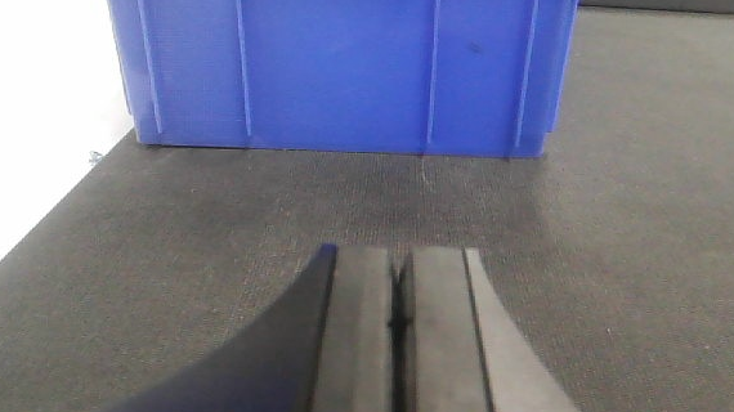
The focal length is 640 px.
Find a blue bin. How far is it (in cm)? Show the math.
Pixel: (336, 28)
Edges: (109, 8), (573, 24)
Span in pixels = sqrt((573 - 109)^2 + (24 - 8)^2) = 464 px
Physical span ≈ 32.2 cm
Distance from the camera = focal length * physical span / span in pixels = 640 * 32.2 / 464 = 44.4 cm
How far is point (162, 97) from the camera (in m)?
0.469
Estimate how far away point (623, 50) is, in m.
0.791
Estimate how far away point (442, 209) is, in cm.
41.7
